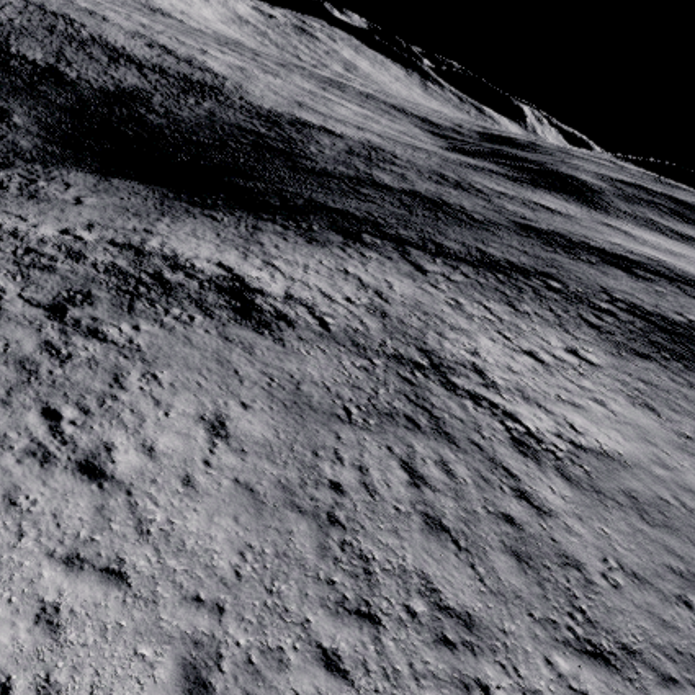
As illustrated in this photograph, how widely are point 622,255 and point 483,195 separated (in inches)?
760

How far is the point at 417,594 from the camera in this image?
9.73 metres

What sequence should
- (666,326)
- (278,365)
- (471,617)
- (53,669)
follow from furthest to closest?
(666,326) > (278,365) > (471,617) > (53,669)

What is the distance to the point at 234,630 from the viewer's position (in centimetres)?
828

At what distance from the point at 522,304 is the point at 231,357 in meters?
19.1

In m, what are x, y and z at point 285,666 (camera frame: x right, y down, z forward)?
(-0.88, 4.59, 7.94)

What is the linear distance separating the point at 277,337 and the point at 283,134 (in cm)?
5259

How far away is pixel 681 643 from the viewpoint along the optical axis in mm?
10163

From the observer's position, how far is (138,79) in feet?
227

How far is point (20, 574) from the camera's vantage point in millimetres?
8287

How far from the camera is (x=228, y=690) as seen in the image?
24.4ft

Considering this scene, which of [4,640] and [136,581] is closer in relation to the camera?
[4,640]

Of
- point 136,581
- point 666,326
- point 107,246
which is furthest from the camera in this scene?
point 666,326

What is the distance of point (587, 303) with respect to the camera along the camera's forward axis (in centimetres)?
3270

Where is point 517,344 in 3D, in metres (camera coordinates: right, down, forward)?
(7.85, -0.23, 23.83)

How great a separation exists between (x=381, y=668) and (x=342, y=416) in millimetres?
7278

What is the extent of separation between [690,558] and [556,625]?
5.21 meters

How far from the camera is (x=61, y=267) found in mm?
21436

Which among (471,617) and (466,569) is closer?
(471,617)

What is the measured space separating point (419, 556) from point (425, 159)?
74.6m

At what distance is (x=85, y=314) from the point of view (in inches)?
691

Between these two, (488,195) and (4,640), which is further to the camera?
(488,195)

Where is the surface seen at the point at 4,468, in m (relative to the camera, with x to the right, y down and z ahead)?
(-6.46, 2.24, 10.25)
